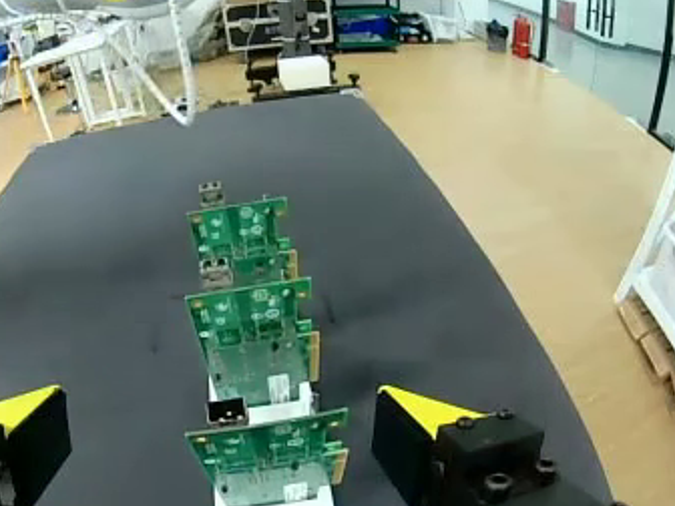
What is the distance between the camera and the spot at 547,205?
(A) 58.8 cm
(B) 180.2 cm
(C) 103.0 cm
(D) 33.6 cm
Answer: B
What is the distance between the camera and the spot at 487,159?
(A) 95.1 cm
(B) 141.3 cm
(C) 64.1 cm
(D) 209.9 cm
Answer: D
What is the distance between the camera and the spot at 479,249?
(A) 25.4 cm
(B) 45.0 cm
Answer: B
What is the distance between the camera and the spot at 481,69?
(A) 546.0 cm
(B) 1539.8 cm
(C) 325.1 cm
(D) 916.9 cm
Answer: C
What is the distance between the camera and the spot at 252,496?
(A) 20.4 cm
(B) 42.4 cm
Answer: A
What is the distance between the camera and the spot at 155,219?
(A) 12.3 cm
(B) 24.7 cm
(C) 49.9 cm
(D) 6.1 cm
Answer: C
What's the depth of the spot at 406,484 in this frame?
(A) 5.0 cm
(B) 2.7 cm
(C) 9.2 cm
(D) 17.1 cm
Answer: C
